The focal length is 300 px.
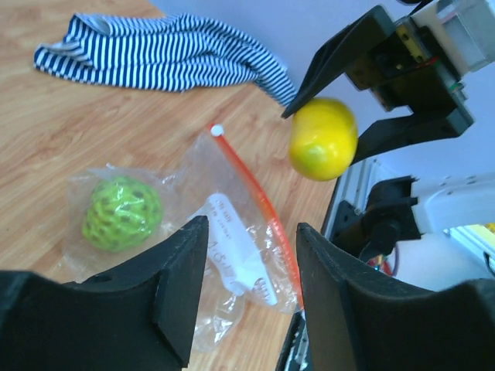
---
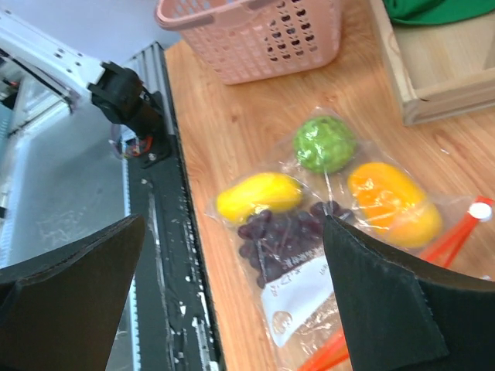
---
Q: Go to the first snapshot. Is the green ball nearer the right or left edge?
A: Left.
